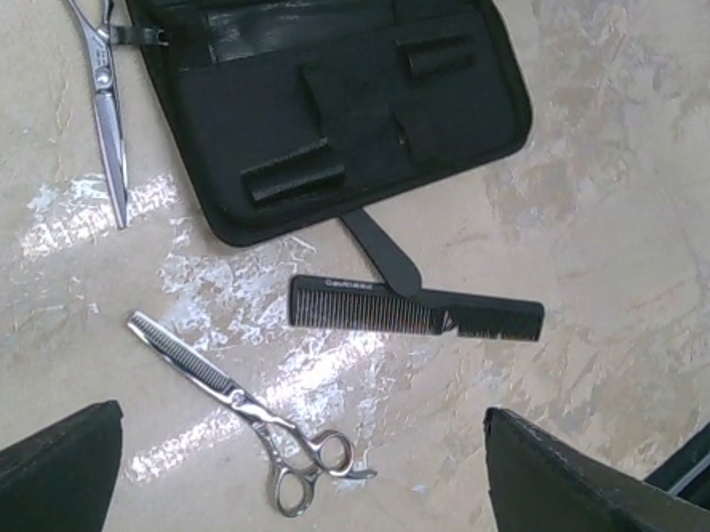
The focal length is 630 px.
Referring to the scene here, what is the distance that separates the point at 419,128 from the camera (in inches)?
14.57

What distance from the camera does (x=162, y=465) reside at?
12.14 inches

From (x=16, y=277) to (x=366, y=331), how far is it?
186mm

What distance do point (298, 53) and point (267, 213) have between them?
0.091 meters

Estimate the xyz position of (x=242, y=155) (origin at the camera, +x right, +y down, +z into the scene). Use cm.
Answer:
(-5.7, -5.5, 31.8)

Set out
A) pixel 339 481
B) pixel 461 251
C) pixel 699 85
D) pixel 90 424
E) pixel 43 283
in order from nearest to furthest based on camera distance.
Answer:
pixel 90 424 → pixel 43 283 → pixel 339 481 → pixel 461 251 → pixel 699 85

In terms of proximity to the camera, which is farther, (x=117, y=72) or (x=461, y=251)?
(x=461, y=251)

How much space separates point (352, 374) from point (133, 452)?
0.418 ft

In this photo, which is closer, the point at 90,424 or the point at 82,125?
the point at 90,424

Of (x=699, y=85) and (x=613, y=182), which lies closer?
(x=613, y=182)

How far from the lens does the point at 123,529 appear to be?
29.8 cm

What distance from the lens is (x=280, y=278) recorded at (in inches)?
13.48

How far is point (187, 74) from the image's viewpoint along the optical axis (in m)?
0.311

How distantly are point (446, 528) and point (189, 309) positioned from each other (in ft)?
0.706

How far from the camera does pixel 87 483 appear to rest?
4.76 inches

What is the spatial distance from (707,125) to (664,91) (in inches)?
2.18

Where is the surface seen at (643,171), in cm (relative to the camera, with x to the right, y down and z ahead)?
(21.6, -7.0, 47.8)

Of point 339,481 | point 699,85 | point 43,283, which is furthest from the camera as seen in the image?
point 699,85

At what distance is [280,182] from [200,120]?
1.95 inches

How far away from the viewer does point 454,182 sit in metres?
0.398

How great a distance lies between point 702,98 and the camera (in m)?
0.513

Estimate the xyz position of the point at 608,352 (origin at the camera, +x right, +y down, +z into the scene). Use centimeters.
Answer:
(18.5, 6.3, 45.6)

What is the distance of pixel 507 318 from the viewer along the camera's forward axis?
41.3 cm
